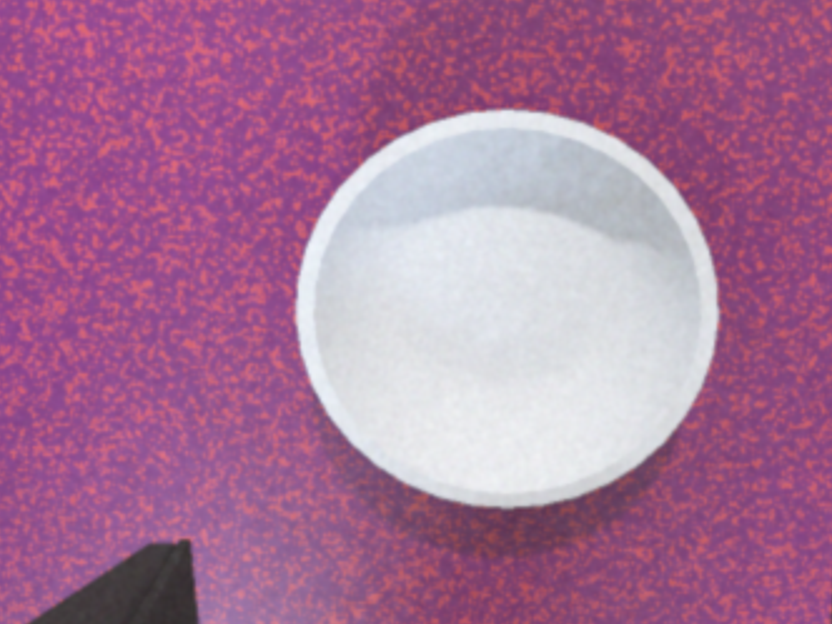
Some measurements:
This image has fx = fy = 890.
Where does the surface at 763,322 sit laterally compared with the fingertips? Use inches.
Right 2.0 in
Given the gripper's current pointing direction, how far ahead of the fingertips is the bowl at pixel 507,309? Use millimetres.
About 61 mm
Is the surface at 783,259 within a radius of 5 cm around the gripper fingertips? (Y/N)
N
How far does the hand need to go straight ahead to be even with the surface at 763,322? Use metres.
About 0.065 m
